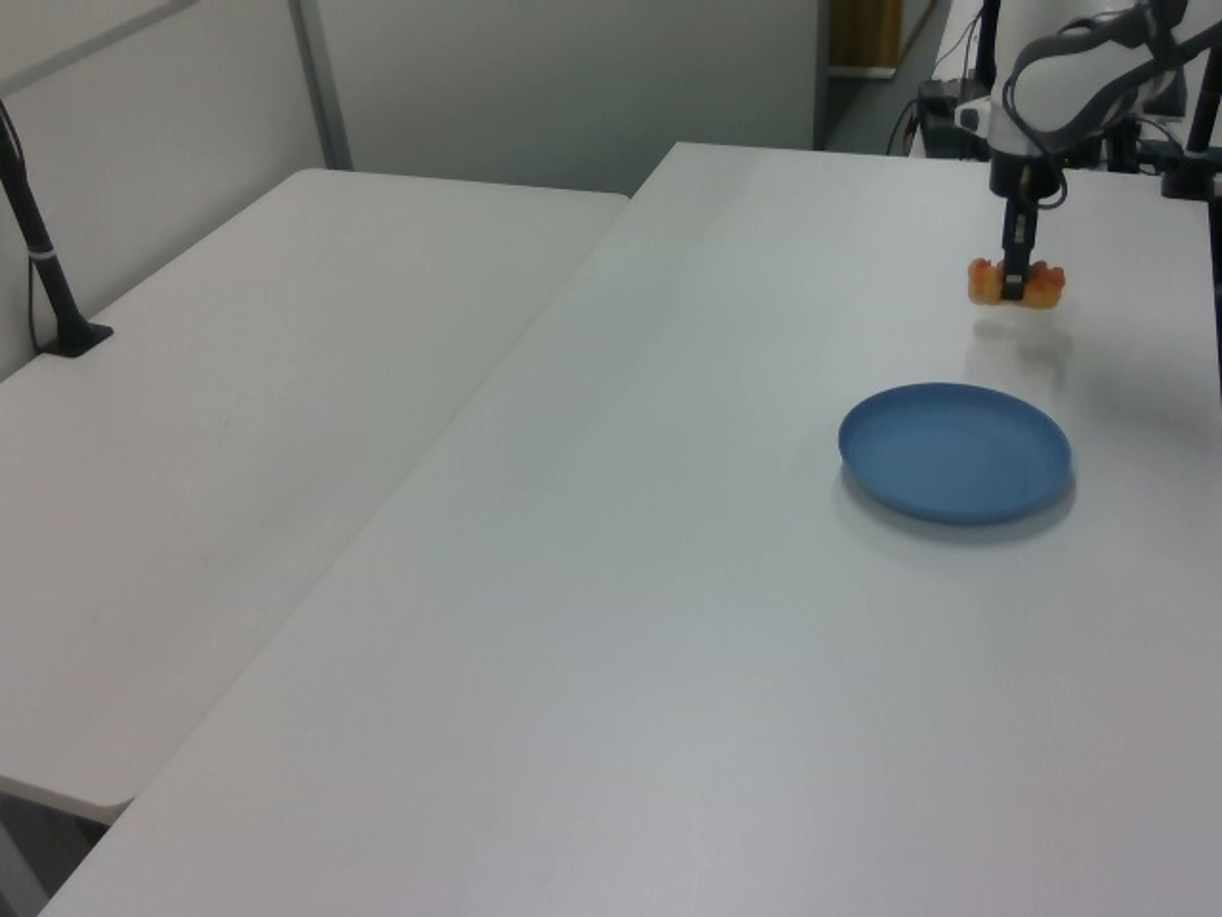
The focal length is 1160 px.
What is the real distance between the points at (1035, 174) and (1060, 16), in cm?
16.6
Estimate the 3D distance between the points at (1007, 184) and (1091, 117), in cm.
19.5
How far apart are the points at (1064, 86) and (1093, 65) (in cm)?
3.0
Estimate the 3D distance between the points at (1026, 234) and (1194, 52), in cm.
32.1
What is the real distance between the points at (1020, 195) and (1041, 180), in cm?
2.6
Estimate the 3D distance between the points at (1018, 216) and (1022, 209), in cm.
1.1
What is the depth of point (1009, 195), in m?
1.264
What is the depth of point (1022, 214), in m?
1.269
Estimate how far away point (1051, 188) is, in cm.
125.5
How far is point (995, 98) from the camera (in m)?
1.219
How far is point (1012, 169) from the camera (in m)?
1.244
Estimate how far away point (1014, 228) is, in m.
1.277
